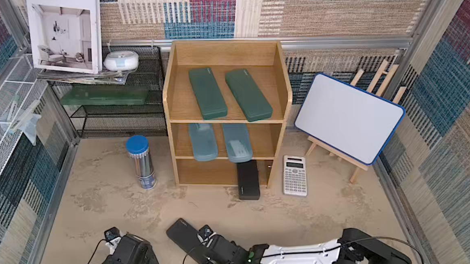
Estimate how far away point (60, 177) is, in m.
1.165
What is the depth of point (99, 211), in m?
1.015
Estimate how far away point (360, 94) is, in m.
0.948
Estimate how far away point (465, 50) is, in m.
0.782
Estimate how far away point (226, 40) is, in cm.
96.0
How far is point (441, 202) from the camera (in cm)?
88.5
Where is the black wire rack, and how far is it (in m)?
(90, 121), 1.202 m
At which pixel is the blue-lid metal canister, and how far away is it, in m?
(137, 145), 0.935 m
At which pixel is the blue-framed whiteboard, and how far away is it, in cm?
(361, 124), 93.4 cm
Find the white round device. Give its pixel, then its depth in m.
(119, 61), 0.887 m
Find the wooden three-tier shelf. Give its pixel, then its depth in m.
(228, 102), 0.853 m
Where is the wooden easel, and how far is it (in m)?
(356, 166), 1.032 m
